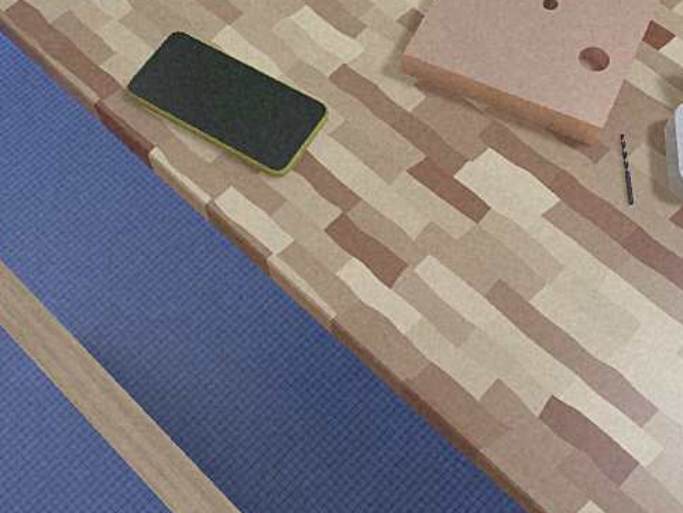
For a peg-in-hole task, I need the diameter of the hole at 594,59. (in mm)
approx. 23 mm
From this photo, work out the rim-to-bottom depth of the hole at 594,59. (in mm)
approx. 13 mm
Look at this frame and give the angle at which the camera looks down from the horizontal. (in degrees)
approx. 64 deg
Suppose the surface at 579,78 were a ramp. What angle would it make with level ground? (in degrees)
approx. 0 deg
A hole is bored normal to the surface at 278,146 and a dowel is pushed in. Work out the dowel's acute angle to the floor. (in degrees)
approx. 90 deg
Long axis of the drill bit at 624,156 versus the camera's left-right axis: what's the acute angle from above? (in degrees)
approx. 89 deg
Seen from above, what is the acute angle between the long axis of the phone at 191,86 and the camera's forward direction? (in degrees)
approx. 59 deg
